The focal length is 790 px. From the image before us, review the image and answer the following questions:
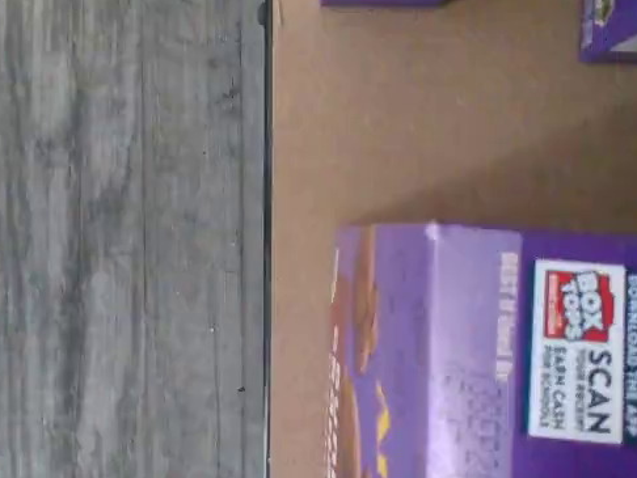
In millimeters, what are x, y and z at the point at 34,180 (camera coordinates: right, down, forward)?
(-136, -28, 378)

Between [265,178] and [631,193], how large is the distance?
0.487 feet

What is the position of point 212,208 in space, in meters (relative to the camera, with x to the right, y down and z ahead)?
(-0.051, -0.015, 0.384)

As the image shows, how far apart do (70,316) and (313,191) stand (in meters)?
0.14

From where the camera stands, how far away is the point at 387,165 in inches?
12.54

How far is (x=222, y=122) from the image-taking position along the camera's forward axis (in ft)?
1.26

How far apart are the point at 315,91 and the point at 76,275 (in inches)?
6.01

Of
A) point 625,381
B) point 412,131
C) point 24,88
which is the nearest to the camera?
point 625,381

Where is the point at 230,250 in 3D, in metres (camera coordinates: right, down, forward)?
(-0.043, 0.006, 0.385)

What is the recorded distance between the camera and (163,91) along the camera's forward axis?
0.38 m

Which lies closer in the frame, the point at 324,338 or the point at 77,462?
the point at 324,338

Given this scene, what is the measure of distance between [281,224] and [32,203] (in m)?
0.14

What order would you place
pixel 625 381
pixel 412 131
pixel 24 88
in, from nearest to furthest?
pixel 625 381 → pixel 412 131 → pixel 24 88

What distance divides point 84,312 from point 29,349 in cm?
3.1

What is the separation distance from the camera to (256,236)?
1.264 feet

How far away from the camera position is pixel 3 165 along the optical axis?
1.236 ft

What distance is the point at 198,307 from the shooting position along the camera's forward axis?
38.5 centimetres

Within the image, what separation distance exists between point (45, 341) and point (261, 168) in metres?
0.13

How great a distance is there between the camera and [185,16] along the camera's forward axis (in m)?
0.38

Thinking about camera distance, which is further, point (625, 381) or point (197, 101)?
point (197, 101)

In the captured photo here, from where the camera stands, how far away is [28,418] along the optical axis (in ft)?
1.25

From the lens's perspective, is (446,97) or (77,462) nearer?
(446,97)

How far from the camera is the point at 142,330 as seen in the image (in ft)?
1.26
